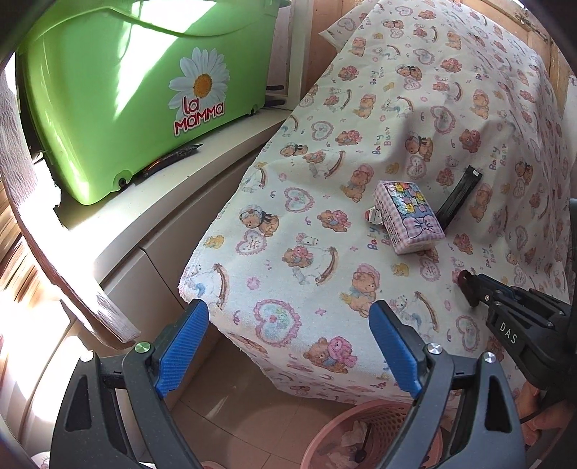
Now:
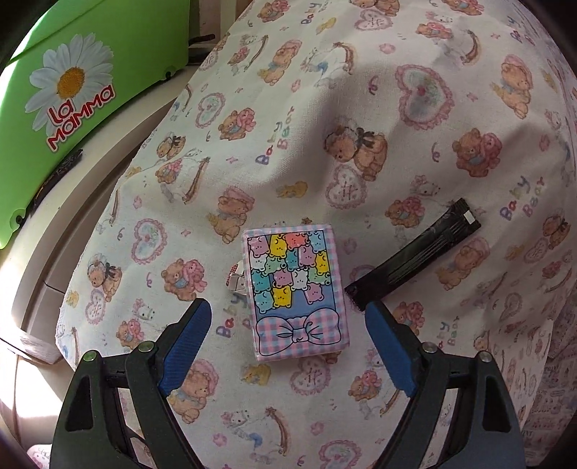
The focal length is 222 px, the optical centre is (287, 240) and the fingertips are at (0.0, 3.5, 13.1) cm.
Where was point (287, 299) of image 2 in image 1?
[412, 209]
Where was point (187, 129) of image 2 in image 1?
[306, 141]
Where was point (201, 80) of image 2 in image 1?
[303, 113]
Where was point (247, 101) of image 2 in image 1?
[351, 126]
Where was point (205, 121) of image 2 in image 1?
[321, 136]
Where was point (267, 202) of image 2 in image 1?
[381, 174]
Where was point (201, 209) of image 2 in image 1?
[336, 182]
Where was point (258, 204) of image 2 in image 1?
[374, 177]
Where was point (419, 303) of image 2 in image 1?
[466, 234]
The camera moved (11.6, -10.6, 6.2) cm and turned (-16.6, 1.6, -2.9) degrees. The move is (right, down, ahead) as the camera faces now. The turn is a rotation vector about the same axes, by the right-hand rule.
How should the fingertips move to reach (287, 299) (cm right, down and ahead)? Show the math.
Match in image 1: (412, 209)
Lens distortion: significant, but it mostly cancels in the depth
Corrected for the turn = (412, 209) rotated by (16.6, -1.6, 2.9) degrees = (417, 147)
Disparity in y = 147 − 299 = -152 px
Pixels from centre = 147 − 240 = -93 px
Depth = (focal length × move down − pixels from centre × move ahead) ÷ disparity = (222 × (-10.6) − (-93) × 6.2) ÷ (-152) = (-2353.2 − (-576.6)) ÷ (-152) = -1776.6 ÷ (-152) = 11.7 cm
Right of the camera = (x − centre x) × depth ÷ focal length = (287 − 287) × 11.7 ÷ 222 = 0.0 cm
Down from the camera = (y − centre y) × depth ÷ focal length = (299 − 240) × 11.7 ÷ 222 = 3.1 cm
Offset = (right, down, depth) − fingertips = (0.0, 3.1, 11.7) − (0.0, 3.5, 13.1) = (0.0, -0.4, -1.4) cm
Between the fingers? yes
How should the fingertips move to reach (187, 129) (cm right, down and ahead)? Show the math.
Match in image 1: (306, 141)
Lens distortion: too large to triangulate
Estimated depth ≈ 16.5 cm
Right of the camera ≈ -8.8 cm
Down from the camera ≈ -9.9 cm
Offset = (right, down, depth) − fingertips = (-8.8, -9.9, 16.5) − (0.0, 3.5, 13.1) = (-8.8, -13.4, 3.4) cm
Between the fingers? no
